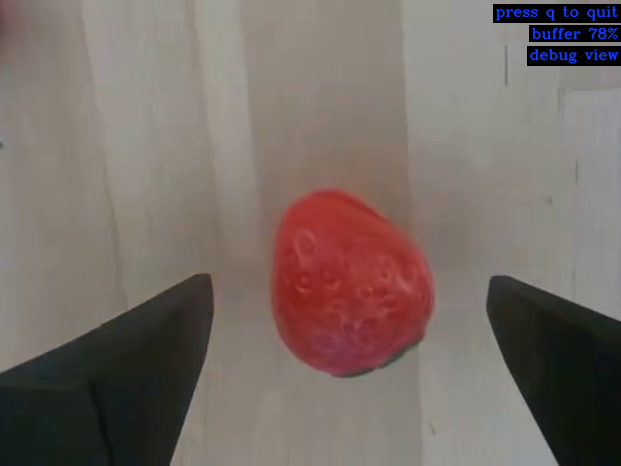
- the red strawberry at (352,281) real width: 4 cm.
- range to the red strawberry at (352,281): 10 cm.
